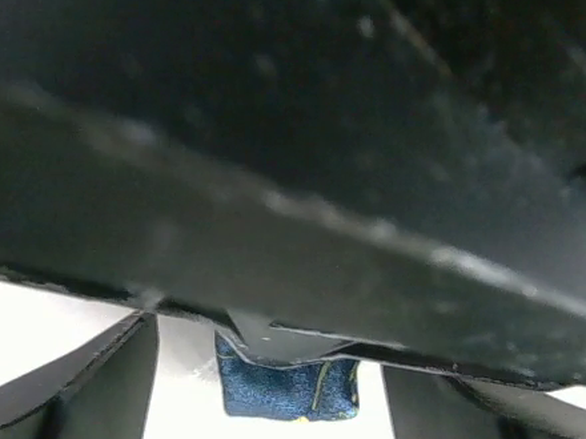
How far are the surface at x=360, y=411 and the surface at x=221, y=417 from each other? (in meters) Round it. About 0.05 m, straight-line.
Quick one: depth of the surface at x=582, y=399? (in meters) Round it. 0.17 m.
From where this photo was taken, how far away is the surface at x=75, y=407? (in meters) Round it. 0.08 m, roughly.
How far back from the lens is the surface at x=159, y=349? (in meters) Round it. About 0.15 m.
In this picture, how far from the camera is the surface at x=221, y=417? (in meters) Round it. 0.17 m, roughly.
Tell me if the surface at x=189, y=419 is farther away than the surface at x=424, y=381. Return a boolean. True
